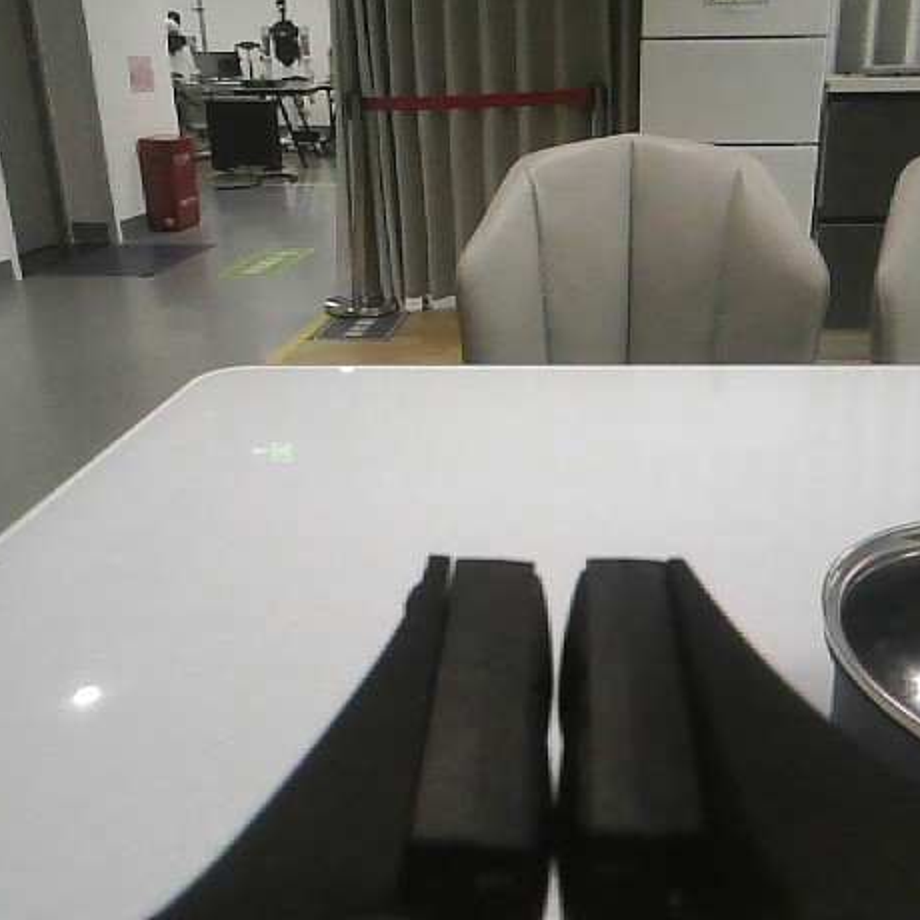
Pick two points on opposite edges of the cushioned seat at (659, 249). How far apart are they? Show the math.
Actual size: about 44.2 cm
Endpoints: (467, 249), (815, 249)
Size in the image = 815 - 467 = 348 px
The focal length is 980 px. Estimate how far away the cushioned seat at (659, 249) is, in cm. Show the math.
Depth = focal length * actual size / size in the image = 980 * 44.2 / 348 = 124.5 cm
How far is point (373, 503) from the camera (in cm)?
63.7
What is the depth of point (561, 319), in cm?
132.9
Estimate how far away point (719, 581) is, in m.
0.537
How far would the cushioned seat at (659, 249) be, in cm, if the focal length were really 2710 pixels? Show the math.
Depth = focal length * actual size / size in the image = 2710 * 44.2 / 348 = 344.2 cm
